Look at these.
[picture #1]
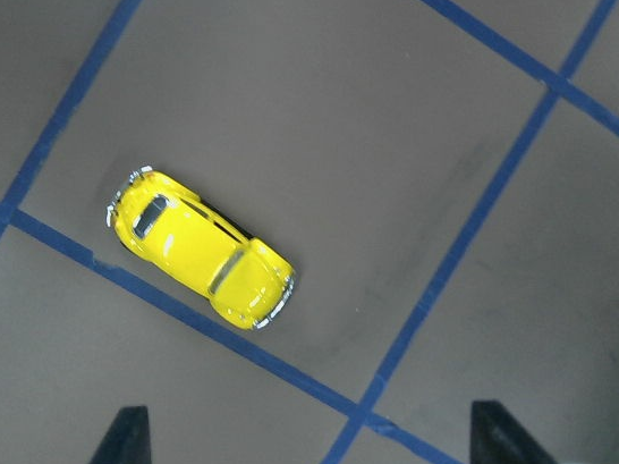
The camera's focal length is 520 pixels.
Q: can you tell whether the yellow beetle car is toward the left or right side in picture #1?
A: left
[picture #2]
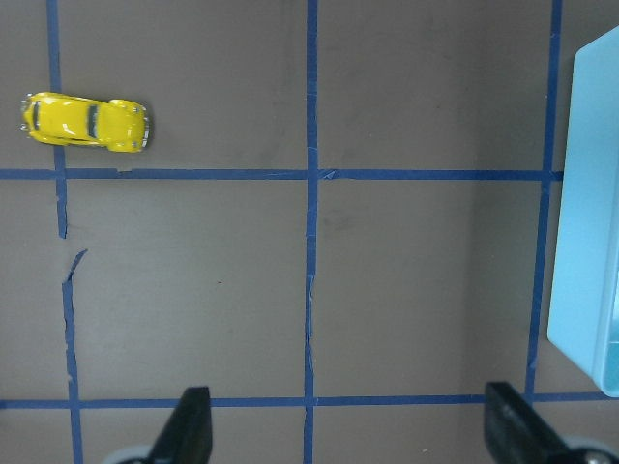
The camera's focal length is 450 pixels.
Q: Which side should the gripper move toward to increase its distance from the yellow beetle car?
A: right
